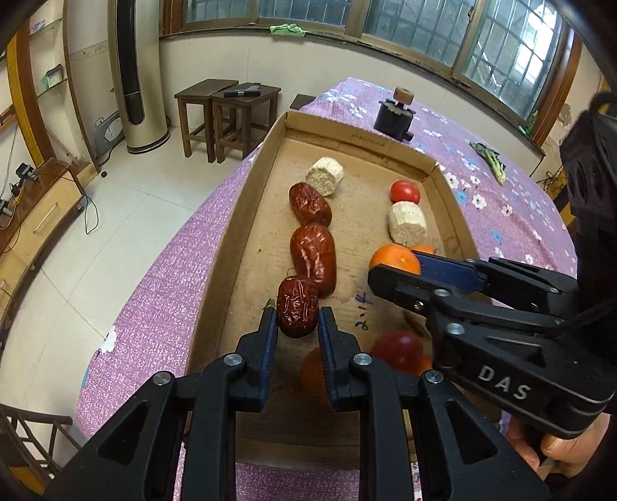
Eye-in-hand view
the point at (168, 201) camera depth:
118.9 cm.
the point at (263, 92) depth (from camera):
112.9 cm.
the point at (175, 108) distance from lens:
148.0 cm.
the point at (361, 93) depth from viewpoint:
47.9 cm.
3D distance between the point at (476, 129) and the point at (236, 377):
158.4 cm.
